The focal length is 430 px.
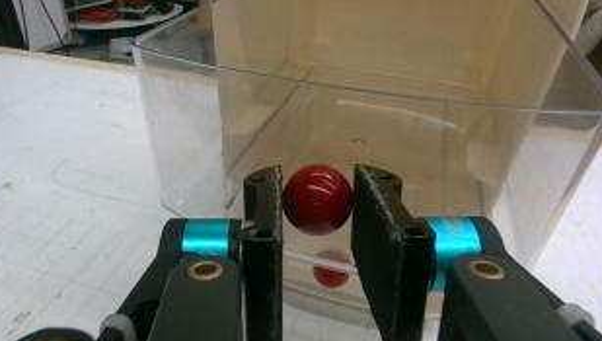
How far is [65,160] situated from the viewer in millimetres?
354

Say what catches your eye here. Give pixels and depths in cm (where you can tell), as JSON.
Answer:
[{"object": "clear drawer", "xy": [184, 100]}, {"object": "little red knob", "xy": [316, 197], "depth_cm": 10.8}]

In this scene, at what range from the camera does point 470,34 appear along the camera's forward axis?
28.1 cm

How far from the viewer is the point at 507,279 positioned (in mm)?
66

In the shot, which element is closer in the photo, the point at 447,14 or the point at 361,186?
the point at 361,186

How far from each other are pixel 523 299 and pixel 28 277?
272 millimetres

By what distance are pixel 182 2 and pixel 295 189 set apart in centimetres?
311.9

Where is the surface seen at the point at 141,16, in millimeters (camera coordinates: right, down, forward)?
(-1010, -973, 2646)

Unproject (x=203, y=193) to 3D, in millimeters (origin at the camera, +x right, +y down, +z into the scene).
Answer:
(-37, 9, 161)

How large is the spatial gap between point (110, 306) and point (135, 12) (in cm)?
279.1

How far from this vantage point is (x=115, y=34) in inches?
102.07

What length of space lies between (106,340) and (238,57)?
15.9 centimetres

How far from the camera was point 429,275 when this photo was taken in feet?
0.26

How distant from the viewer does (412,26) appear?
290 millimetres

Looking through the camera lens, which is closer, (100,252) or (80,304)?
(80,304)

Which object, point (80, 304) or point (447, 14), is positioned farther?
point (447, 14)

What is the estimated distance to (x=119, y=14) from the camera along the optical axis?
2.61 meters

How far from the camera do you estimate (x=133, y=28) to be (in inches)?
102.21
